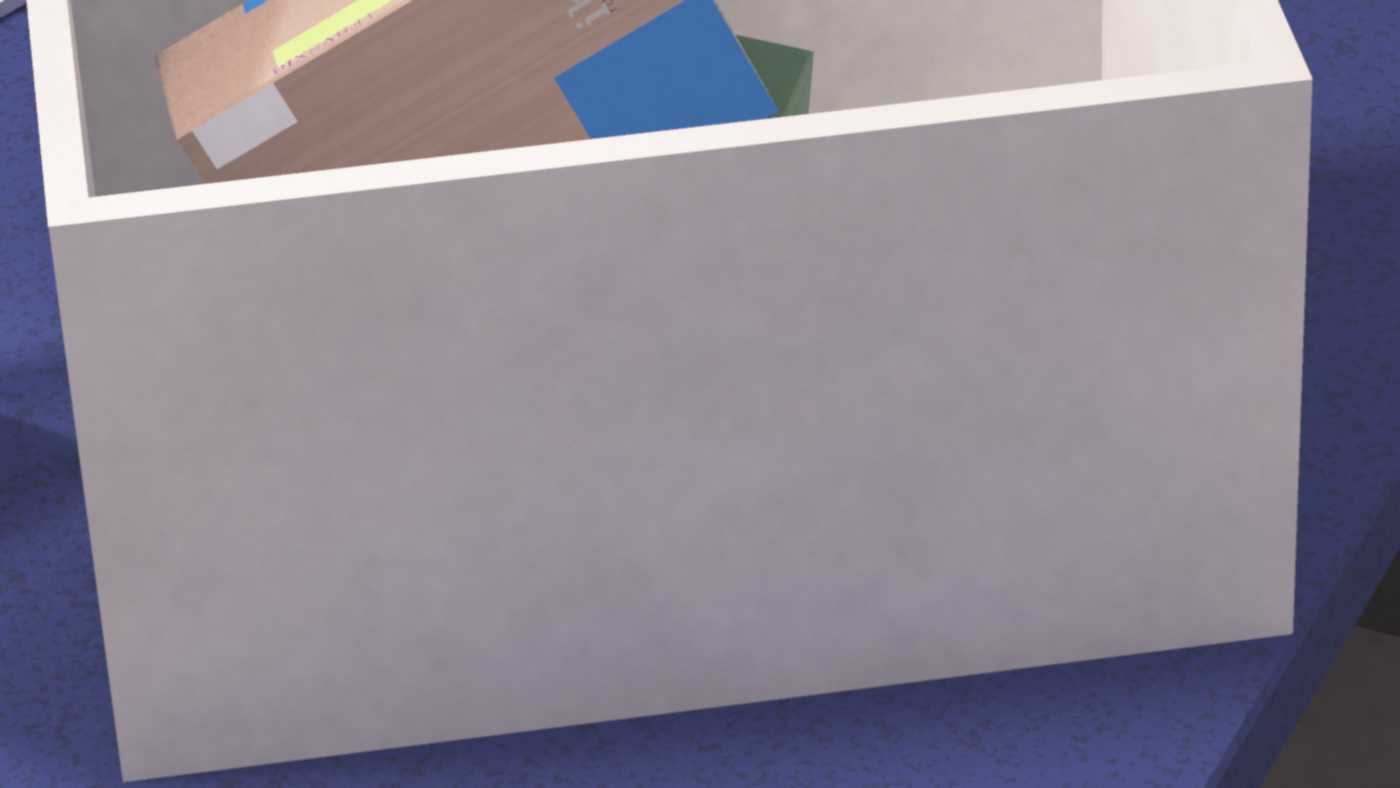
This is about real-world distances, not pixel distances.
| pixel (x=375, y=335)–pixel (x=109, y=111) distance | 0.2 m |
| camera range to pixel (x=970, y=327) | 1.3 m |
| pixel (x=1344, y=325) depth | 1.5 m |
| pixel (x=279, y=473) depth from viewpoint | 1.3 m |
